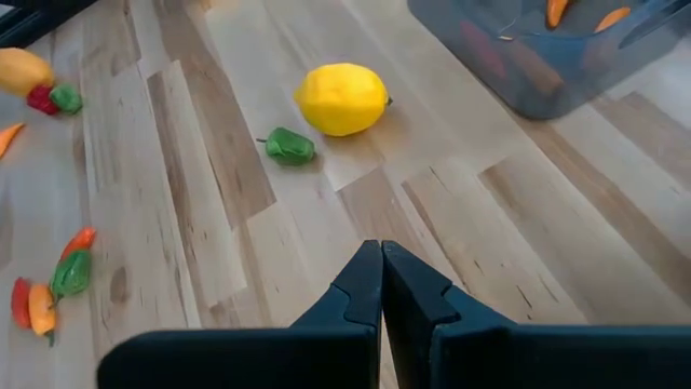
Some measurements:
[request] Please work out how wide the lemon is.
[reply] 6.0 centimeters
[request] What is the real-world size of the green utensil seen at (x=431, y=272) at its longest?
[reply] I can't spot any green utensil.
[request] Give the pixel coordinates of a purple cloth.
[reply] I can't find the purple cloth in this picture.
